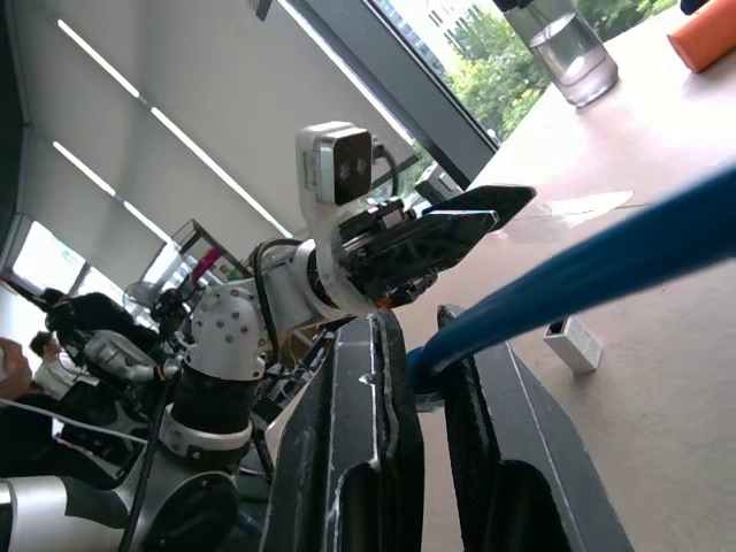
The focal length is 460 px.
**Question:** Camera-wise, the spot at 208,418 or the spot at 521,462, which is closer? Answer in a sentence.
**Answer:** The nearer to the camera, of the spot at 208,418 and the spot at 521,462, is the spot at 521,462.

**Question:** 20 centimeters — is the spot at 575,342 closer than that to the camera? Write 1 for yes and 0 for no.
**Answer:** 0

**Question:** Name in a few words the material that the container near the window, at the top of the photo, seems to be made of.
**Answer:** Clear glass or plastic

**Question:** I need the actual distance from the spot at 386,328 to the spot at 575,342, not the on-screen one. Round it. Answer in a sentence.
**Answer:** The spot at 386,328 and the spot at 575,342 are 23 centimeters apart.

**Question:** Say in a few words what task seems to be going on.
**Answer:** A robot gripping a blue object over a table

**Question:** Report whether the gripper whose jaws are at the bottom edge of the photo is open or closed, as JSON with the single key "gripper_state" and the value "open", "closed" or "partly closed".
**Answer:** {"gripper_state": "partly closed"}

